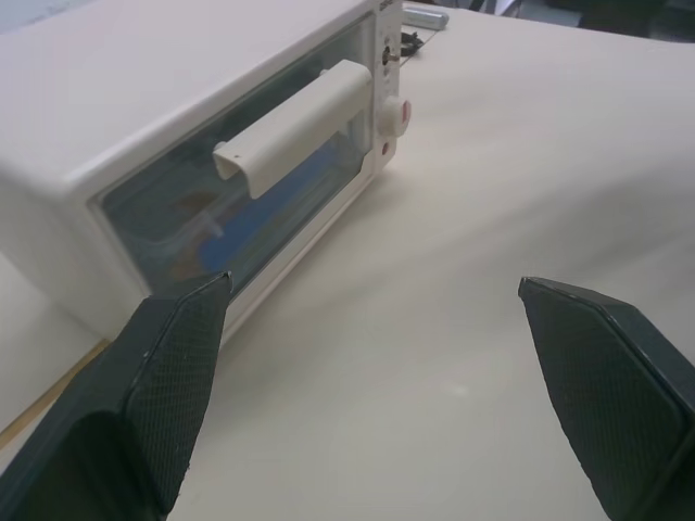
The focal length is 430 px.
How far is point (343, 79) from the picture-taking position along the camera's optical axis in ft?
0.83

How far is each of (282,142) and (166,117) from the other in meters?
0.06

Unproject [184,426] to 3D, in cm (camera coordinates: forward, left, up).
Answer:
(7.3, 2.8, -2.8)

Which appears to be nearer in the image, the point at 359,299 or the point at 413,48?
the point at 359,299

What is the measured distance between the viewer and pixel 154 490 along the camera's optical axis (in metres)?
0.06

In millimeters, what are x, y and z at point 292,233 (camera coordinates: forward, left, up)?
(305, 39, 20)

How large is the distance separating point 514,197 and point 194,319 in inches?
15.24

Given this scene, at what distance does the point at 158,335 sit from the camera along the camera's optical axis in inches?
2.63

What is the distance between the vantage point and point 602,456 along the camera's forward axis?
0.238 feet

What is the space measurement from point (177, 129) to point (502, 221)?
300mm

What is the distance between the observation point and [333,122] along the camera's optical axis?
24.9 centimetres

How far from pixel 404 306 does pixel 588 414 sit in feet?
0.85

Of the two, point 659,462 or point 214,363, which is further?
point 214,363

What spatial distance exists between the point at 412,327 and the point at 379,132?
6.35 inches

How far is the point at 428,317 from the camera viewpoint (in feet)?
1.07

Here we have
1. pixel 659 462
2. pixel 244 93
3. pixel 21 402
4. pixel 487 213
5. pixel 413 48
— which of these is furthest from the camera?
pixel 413 48

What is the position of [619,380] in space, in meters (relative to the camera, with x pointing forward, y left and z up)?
(0.068, -0.044, -0.019)

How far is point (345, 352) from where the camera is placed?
0.31 m

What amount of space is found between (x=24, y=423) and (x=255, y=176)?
0.25 m

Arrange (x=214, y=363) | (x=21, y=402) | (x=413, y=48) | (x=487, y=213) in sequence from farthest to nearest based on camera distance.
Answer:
(x=413, y=48) > (x=487, y=213) > (x=21, y=402) > (x=214, y=363)

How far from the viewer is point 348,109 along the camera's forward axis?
0.26 meters

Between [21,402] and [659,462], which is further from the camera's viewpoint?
[21,402]

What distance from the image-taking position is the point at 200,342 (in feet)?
0.27
